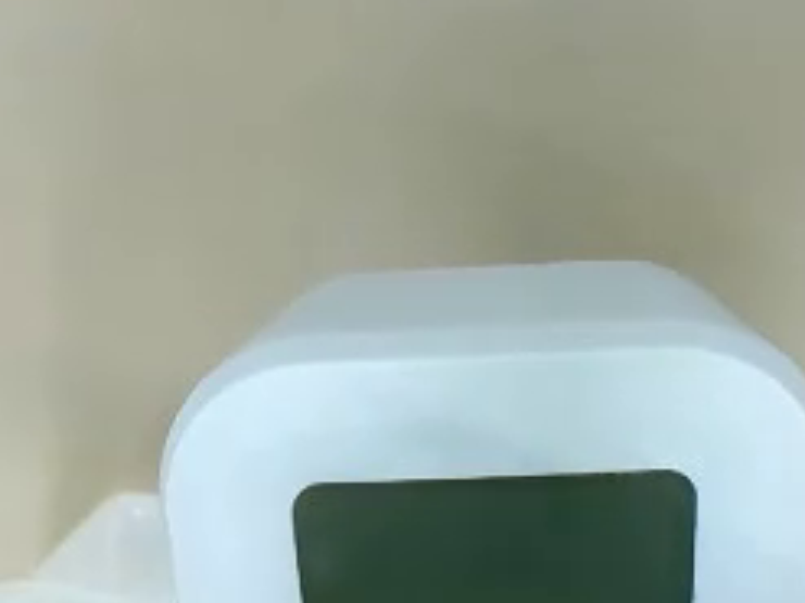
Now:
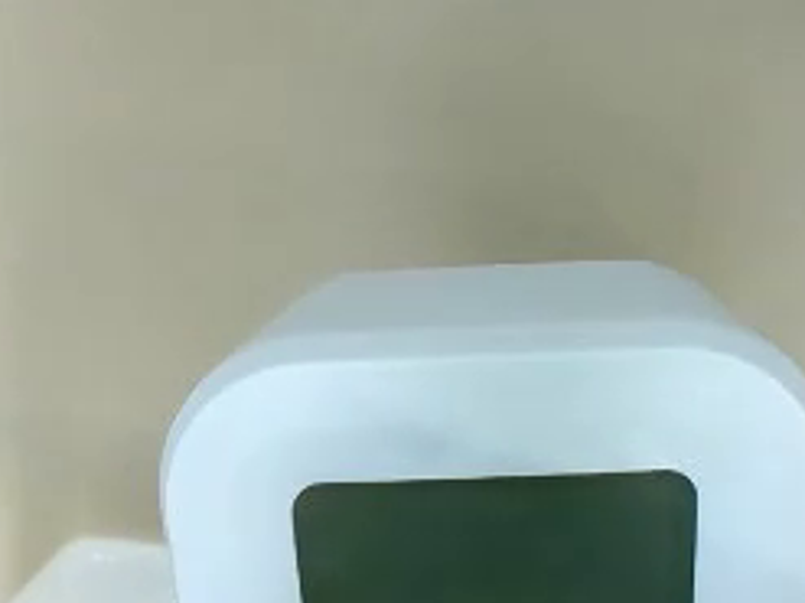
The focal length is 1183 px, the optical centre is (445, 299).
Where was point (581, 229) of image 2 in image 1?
[660, 179]
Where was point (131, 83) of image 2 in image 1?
[194, 13]
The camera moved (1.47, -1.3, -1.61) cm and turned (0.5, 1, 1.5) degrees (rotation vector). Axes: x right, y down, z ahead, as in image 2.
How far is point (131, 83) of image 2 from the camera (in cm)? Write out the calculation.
Match in image 1: (194, 13)
Lens distortion: too large to triangulate
Depth ≈ 36.0 cm
